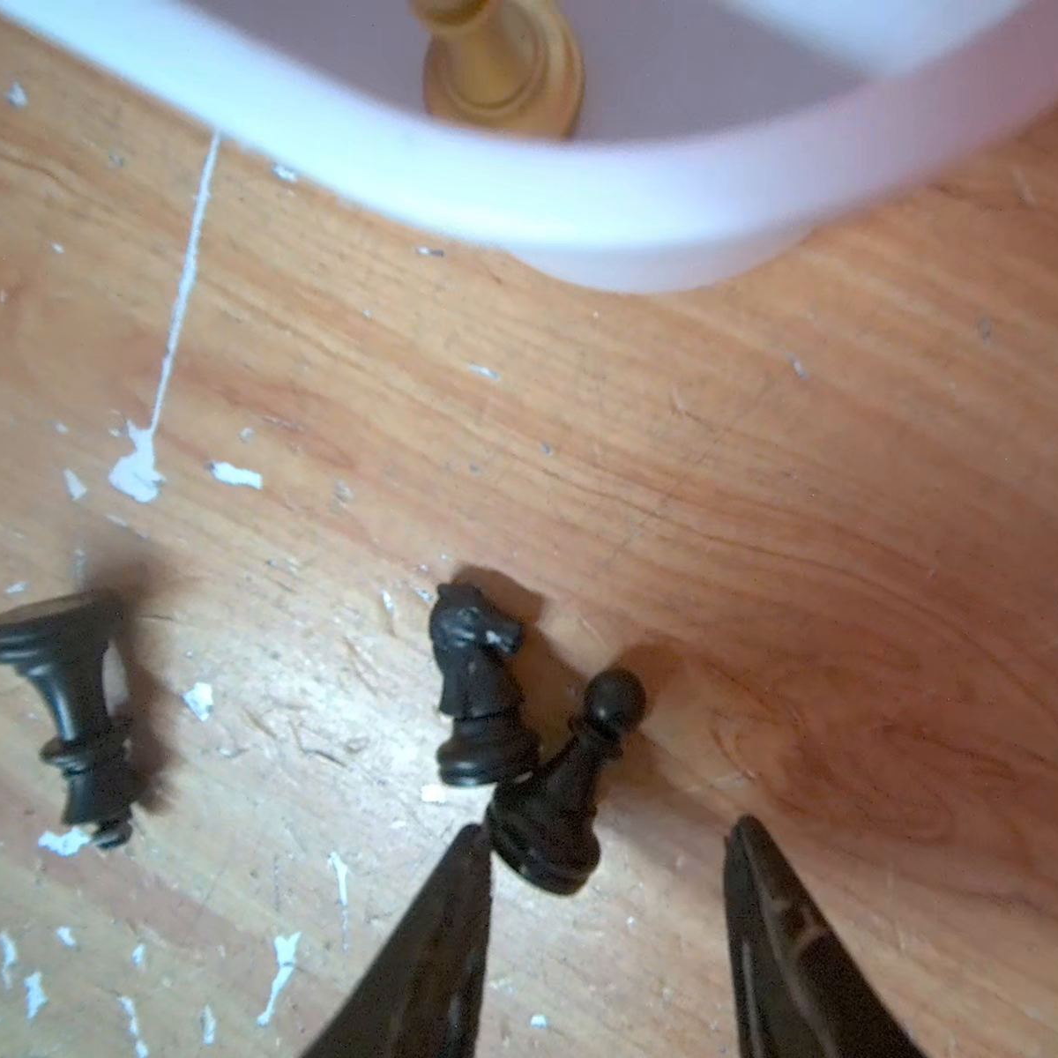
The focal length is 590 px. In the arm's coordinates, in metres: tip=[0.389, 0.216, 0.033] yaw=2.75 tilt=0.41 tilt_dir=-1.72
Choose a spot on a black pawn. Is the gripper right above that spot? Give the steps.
Black pawn: pixel (539, 821)
Where the gripper would land: (625, 795)
Gap right in the image ≈ -0.013 m
Gap up in the image ≈ 0.002 m
Image right, in the arm's axes = (cos(yaw), sin(yaw)) = (cos(2.75), sin(2.75)) = (-0.924, 0.382)
Image up, in the arm's axes = (-sin(yaw), cos(yaw)) = (-0.382, -0.924)
Move = gap right * image right + gap up * image up = -0.013 * (-0.924, 0.382) + 0.002 * (-0.382, -0.924) = (0.011, -0.007) m
Target = tip + move = (0.389, 0.216) + (0.011, -0.007) = (0.400, 0.209) m
Distance to move = sqrt(0.011^2 + (-0.007)^2) = 0.013 m
Lined up (within 0.02 m)? 0.013 < 0.02, so yes
